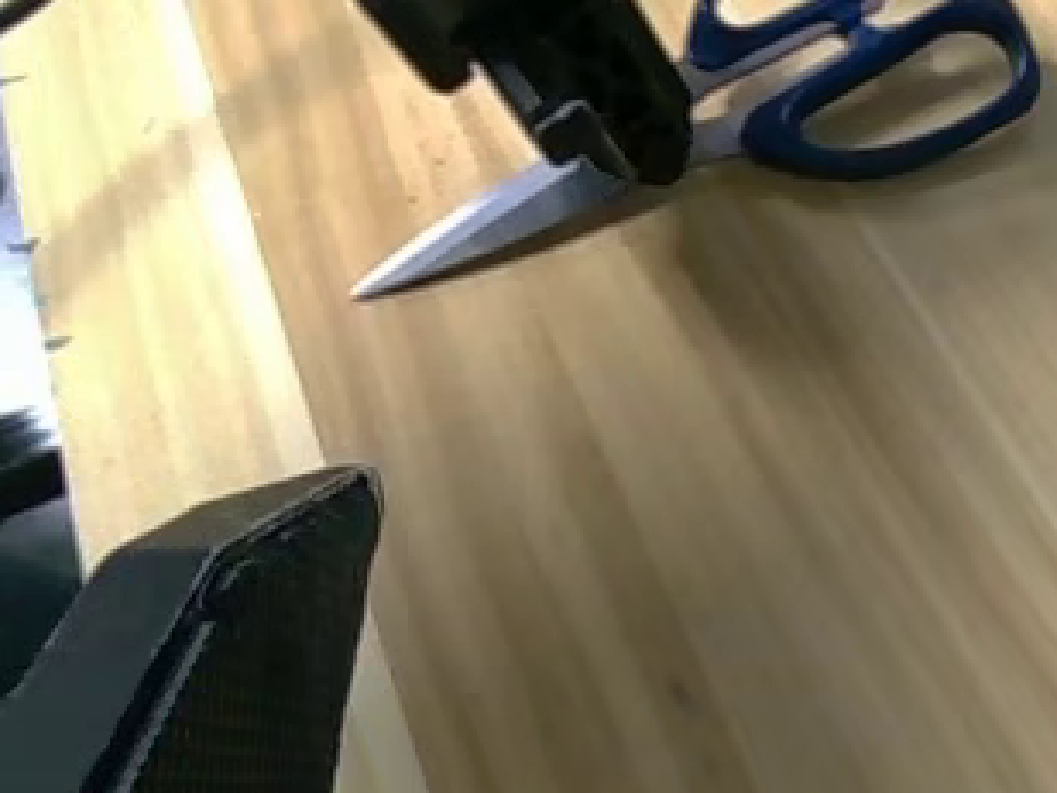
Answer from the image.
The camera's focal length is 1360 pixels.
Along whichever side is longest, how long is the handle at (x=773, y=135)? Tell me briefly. The length of the handle at (x=773, y=135) is about 77 millimeters.
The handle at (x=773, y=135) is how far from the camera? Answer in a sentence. The picture puts the handle at (x=773, y=135) at a depth of 331 millimeters.
